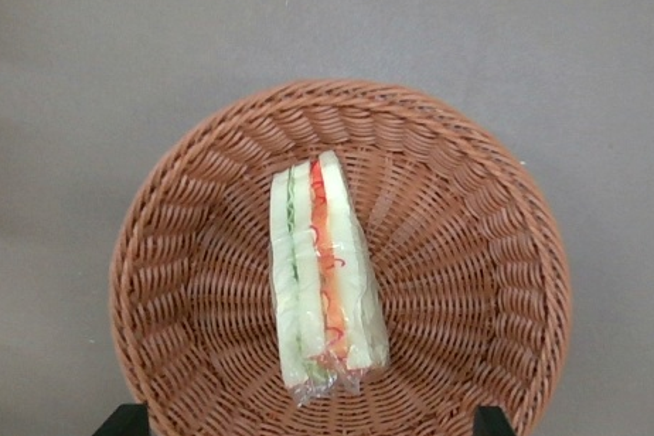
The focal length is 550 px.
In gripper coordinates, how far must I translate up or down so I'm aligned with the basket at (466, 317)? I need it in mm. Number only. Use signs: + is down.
41
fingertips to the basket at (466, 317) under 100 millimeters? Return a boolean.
false
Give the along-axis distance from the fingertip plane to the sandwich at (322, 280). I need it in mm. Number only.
134
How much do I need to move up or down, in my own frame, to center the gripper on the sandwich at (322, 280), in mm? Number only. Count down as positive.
-7
